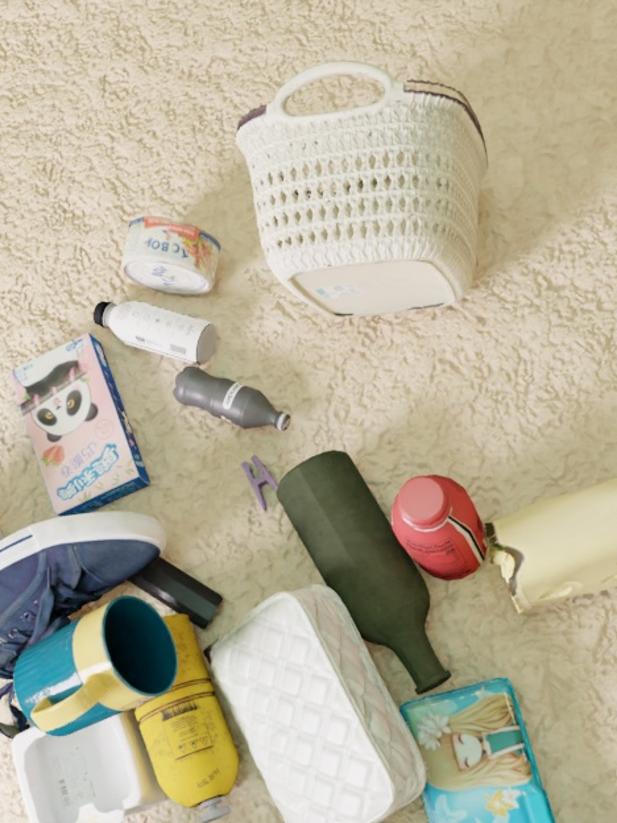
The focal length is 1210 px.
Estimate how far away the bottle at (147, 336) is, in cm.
110.6
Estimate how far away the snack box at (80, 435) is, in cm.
110.7
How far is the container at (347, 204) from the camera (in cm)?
97.5
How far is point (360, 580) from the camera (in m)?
0.95
